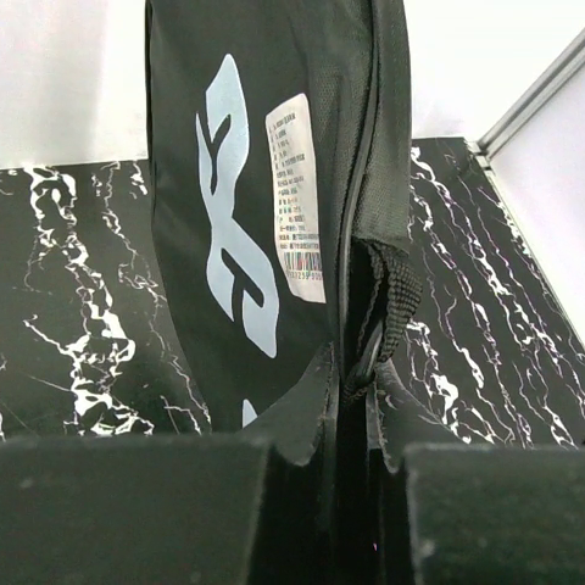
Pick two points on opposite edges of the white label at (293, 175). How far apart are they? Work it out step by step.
True span ≈ 5.7 cm
Edge pixels: (287, 100), (303, 300)
Span in pixels = √((303 − 287)² + (300 − 100)²) = 201 px
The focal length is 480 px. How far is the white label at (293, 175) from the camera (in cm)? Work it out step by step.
Distance from the camera = focal length × true span ÷ span in pixels = 480 × 5.7 ÷ 201 = 13.6 cm
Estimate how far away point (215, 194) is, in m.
0.19
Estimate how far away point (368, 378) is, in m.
0.11
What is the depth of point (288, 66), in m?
0.13
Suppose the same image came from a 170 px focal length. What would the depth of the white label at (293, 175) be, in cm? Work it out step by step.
Distance from the camera = focal length × true span ÷ span in pixels = 170 × 5.7 ÷ 201 = 4.8 cm
